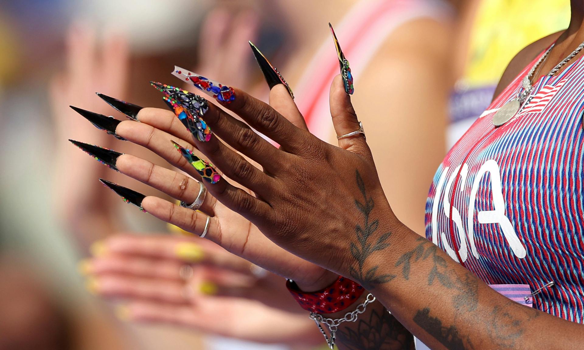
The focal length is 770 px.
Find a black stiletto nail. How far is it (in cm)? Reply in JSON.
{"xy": [343, 65], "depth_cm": 52.1}
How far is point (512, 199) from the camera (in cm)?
52.8
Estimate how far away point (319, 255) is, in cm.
48.2
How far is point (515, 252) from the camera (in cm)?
53.1
